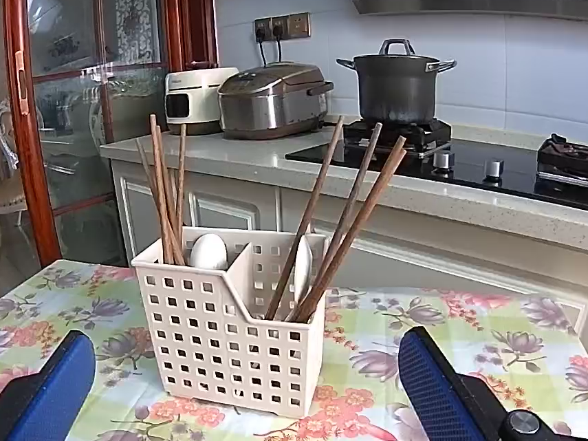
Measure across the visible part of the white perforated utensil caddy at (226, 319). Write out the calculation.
Actual span ≈ 16.1 cm
Edges: (221, 403), (232, 230)
Span in pixels = √((232 - 221)² + (403 - 230)²) = 173 px
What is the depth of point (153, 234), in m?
1.359
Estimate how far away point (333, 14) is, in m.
1.278
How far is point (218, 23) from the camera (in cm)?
165.2
